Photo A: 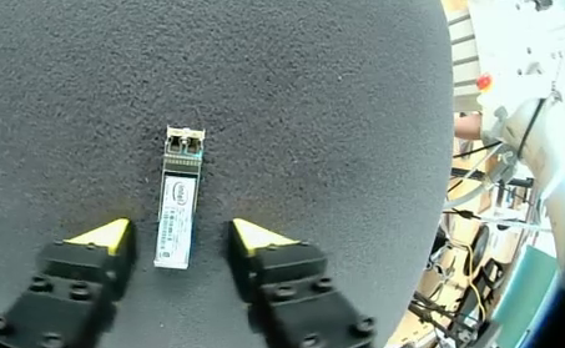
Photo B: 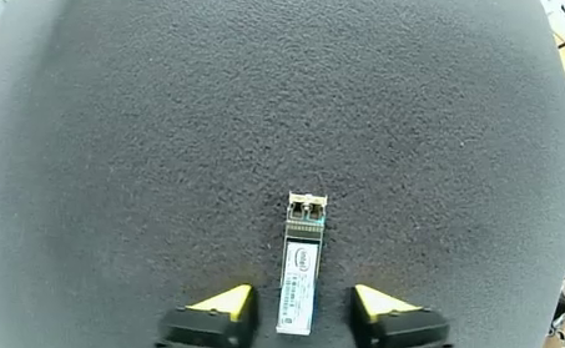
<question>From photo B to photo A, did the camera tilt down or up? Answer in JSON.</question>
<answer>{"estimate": "down"}</answer>
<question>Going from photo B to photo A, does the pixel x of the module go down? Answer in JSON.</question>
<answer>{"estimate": "yes"}</answer>
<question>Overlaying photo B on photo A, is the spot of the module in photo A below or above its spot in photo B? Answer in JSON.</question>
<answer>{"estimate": "above"}</answer>
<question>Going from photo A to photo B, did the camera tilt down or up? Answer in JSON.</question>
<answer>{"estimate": "up"}</answer>
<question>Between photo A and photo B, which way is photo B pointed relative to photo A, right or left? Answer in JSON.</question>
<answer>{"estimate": "left"}</answer>
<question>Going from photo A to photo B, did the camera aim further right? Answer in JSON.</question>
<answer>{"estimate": "no"}</answer>
